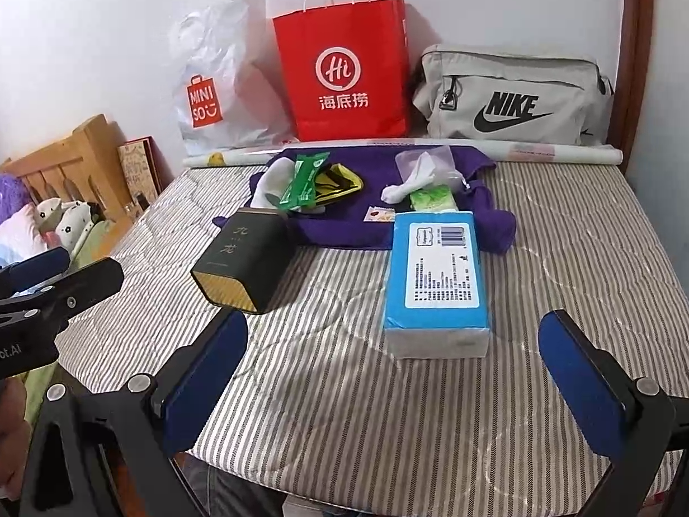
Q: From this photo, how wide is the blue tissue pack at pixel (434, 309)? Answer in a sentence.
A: The span of the blue tissue pack at pixel (434, 309) from edge to edge is 8.7 centimetres.
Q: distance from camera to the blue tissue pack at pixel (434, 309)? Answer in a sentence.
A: Relative to the camera, the blue tissue pack at pixel (434, 309) sits at a depth of 28.1 centimetres.
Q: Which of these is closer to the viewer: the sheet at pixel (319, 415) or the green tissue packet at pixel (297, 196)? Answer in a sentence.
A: Between the sheet at pixel (319, 415) and the green tissue packet at pixel (297, 196), the one closer to the camera is the sheet.
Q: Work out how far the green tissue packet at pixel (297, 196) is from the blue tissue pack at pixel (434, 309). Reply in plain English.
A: Straight-line distance, the green tissue packet at pixel (297, 196) to the blue tissue pack at pixel (434, 309): 25.5 centimetres.
